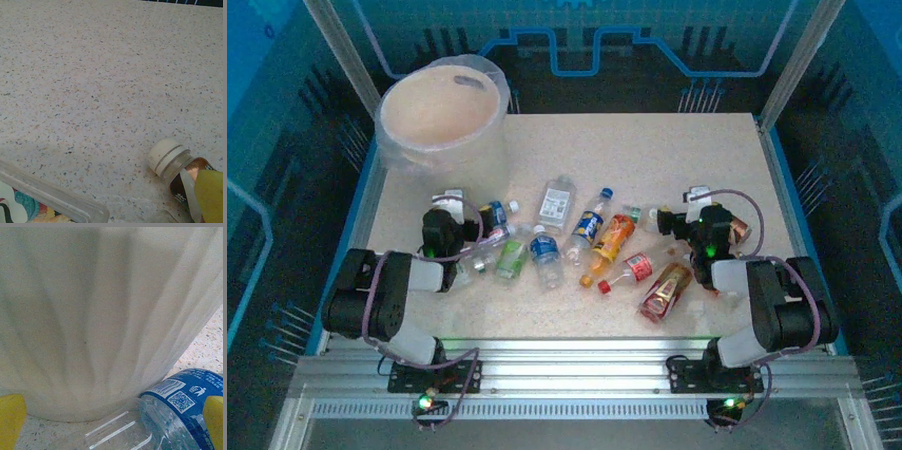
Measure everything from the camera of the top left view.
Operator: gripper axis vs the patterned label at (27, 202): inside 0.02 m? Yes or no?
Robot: No
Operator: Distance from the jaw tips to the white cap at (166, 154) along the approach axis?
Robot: 2.2 in
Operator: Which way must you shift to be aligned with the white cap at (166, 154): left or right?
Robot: Right
